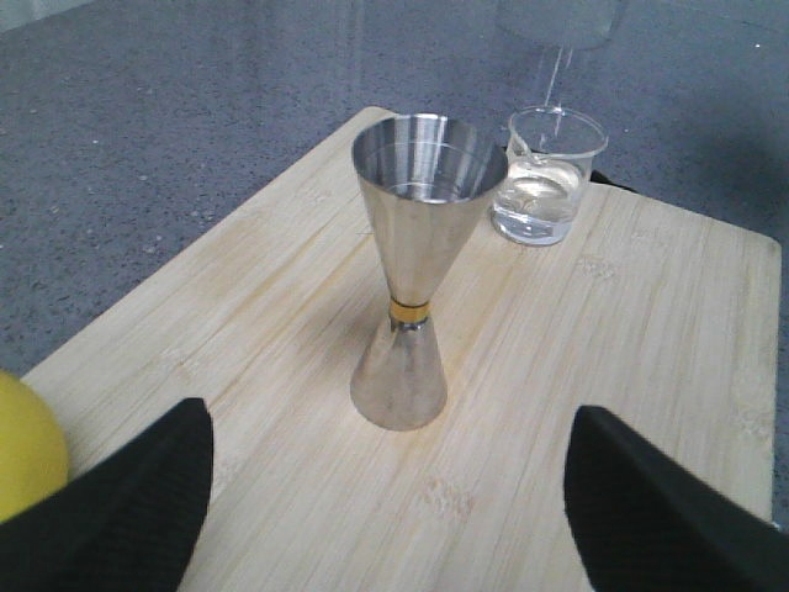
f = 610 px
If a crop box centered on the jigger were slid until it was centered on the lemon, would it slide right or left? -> Left.
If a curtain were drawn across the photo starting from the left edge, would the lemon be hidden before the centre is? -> Yes.
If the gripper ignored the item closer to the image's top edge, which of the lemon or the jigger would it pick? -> The lemon.
